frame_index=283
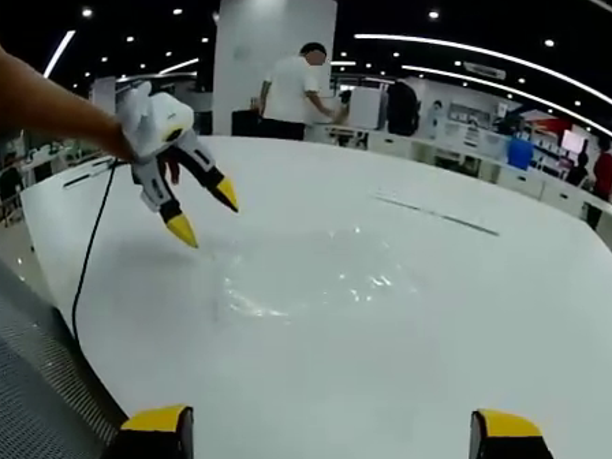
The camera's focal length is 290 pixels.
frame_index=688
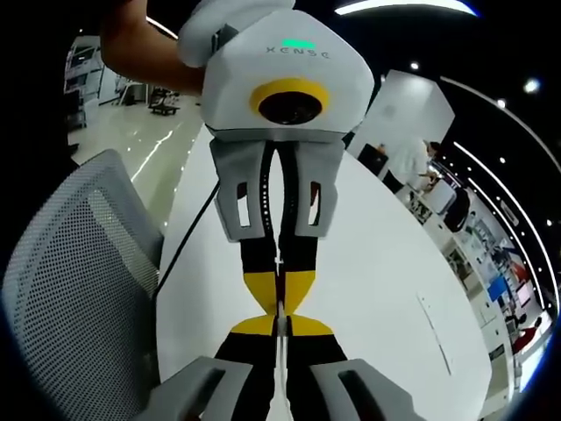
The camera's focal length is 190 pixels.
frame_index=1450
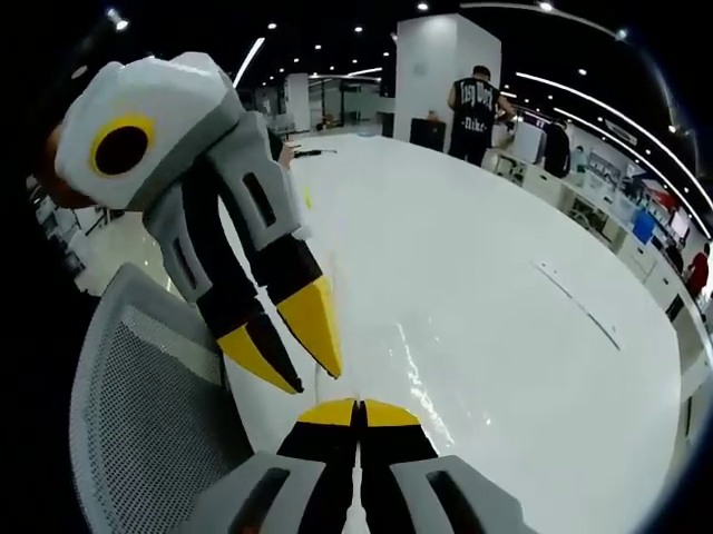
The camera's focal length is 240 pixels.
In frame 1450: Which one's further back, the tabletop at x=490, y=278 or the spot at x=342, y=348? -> tabletop at x=490, y=278
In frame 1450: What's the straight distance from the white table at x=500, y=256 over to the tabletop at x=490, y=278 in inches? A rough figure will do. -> 4
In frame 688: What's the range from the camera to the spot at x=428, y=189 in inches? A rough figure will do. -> 72
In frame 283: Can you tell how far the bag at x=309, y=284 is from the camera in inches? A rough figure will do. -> 12
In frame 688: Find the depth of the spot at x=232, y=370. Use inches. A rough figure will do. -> 2
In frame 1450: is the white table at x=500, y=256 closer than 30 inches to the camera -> Yes
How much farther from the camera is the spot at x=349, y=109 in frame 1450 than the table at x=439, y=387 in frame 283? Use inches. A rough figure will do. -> 165
